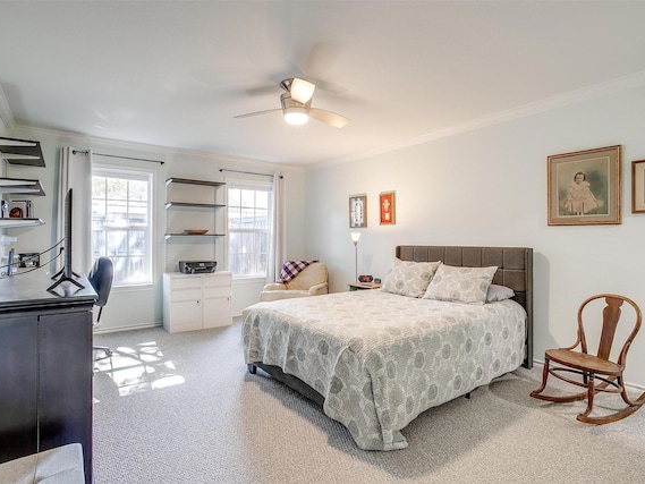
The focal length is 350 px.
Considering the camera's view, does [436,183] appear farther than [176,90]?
Yes

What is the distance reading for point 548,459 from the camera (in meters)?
1.95

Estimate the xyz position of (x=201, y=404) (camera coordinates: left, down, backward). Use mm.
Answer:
(924, 1236, -2667)

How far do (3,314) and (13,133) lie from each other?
150 inches

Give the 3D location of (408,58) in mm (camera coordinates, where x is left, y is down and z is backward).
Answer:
(-615, -1309, -2471)

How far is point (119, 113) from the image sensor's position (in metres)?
3.61

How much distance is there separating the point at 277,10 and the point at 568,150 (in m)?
2.82

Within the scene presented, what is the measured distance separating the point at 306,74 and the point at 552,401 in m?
3.14

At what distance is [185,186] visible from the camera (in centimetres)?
519

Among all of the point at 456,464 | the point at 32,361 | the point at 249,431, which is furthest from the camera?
the point at 249,431

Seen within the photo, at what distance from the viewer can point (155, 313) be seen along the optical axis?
4.98m

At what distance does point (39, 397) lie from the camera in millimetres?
1330

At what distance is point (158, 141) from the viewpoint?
4627 millimetres

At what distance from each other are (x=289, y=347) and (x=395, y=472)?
1.14 metres

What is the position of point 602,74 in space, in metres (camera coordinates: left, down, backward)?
(-2.21, -1.33, -2.72)

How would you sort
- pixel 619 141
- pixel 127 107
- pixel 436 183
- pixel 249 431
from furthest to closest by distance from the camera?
pixel 436 183
pixel 127 107
pixel 619 141
pixel 249 431

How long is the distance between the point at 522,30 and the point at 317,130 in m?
2.44

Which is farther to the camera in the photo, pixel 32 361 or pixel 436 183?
pixel 436 183

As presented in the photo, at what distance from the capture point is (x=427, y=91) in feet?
9.91

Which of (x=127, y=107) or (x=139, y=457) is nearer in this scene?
(x=139, y=457)

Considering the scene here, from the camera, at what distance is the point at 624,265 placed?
2838 mm

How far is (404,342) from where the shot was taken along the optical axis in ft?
7.36

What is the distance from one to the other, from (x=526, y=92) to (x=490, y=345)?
7.29 feet
